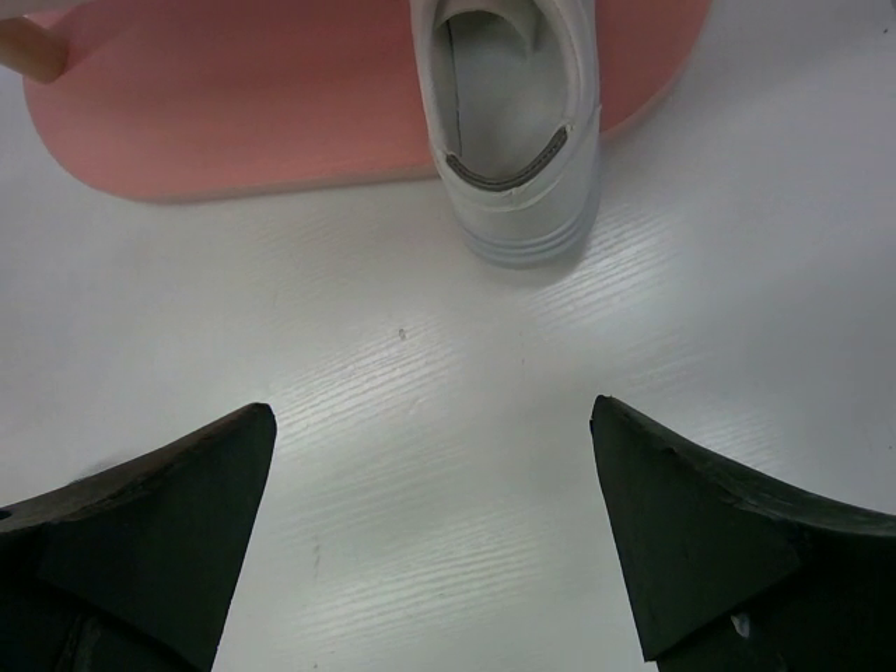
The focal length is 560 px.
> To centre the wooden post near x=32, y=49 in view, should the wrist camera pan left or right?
left
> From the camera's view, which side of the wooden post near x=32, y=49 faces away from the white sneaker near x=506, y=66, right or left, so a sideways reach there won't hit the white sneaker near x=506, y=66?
left
